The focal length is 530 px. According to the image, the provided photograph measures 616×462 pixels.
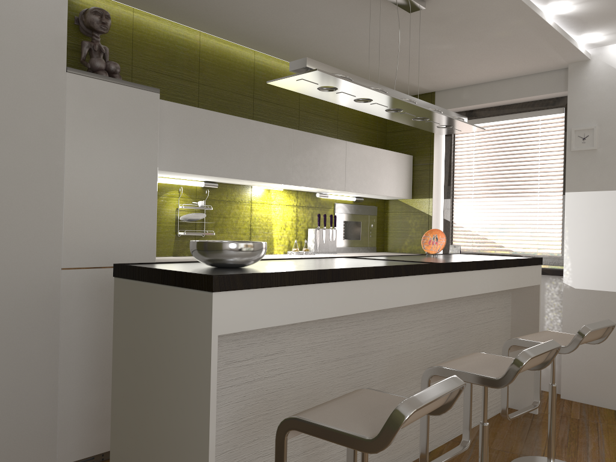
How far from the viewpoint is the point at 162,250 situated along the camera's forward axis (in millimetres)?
3642

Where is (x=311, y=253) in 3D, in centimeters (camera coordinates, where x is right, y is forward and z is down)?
(3, 451, 19)

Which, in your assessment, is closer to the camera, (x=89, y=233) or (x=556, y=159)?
(x=89, y=233)

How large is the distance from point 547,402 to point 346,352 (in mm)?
2416

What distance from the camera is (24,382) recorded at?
2566 millimetres

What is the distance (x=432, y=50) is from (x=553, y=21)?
2.77 feet

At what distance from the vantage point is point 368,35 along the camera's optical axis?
373cm

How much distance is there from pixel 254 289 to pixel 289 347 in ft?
1.72

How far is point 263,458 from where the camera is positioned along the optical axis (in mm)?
2169

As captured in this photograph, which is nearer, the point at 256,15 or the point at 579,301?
the point at 256,15

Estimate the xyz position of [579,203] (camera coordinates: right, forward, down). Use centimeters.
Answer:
(213, 418, -22)

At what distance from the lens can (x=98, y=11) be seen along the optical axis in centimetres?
308

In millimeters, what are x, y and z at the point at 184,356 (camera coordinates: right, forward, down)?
(-421, 1816, 427)

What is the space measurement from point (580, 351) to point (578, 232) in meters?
0.92

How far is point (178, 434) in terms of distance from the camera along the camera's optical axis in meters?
1.83

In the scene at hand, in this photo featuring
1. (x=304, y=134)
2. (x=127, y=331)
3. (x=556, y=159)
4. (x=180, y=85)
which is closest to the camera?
(x=127, y=331)

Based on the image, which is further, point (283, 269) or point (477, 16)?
point (477, 16)

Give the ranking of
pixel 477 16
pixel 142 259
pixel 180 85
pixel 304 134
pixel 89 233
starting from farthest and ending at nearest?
pixel 304 134 > pixel 180 85 > pixel 477 16 > pixel 142 259 > pixel 89 233

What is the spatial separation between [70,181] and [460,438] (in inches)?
108

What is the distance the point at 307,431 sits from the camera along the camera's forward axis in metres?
1.53

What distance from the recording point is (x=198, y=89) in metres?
3.83

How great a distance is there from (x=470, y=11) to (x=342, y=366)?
2298mm

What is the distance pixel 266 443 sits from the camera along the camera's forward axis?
218 cm
